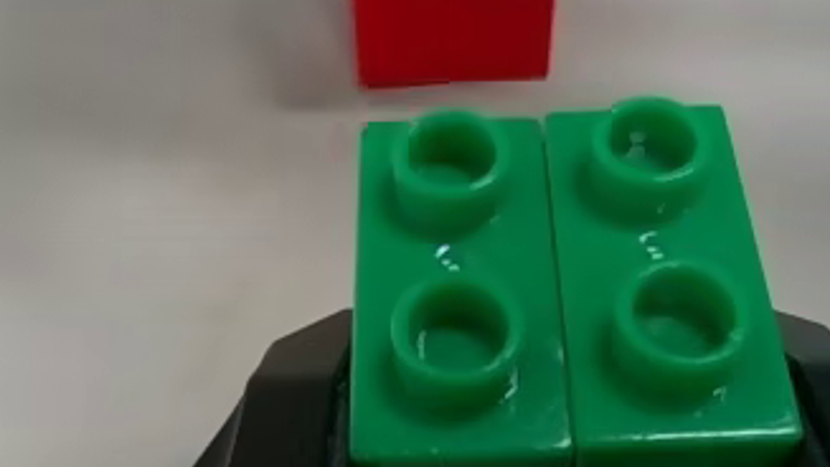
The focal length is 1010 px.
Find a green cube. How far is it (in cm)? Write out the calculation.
Location: (579, 331)
Edge pixels: (353, 366), (781, 348)
Size in the image = sqrt((781 - 353)**2 + (366 - 348)**2) = 428 px
Physical size ~ 3.3 cm
Depth = focal length * physical size / size in the image = 1010 * 3.3 / 428 = 7.8 cm
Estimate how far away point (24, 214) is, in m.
0.140
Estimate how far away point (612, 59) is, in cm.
16.4
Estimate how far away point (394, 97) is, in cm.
15.8
